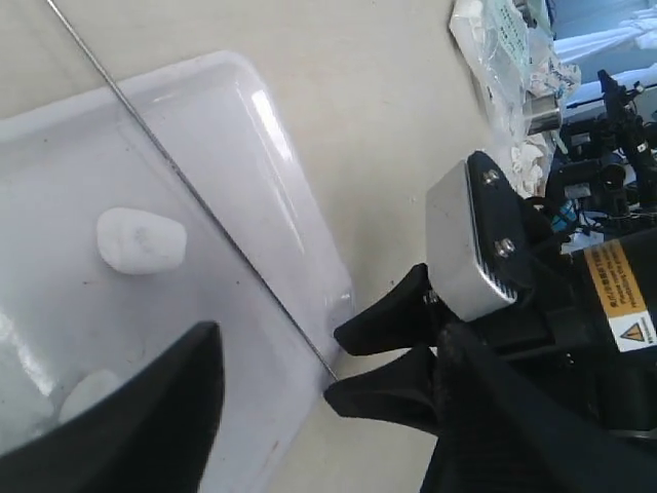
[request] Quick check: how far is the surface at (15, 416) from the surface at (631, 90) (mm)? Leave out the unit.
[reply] 1921
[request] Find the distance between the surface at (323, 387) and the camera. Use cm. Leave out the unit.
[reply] 30.5
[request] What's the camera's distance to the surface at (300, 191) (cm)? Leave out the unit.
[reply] 32.3
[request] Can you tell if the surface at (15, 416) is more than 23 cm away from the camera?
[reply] no
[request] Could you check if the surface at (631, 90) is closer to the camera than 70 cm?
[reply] no
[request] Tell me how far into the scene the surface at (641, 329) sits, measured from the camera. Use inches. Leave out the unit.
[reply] 7.4
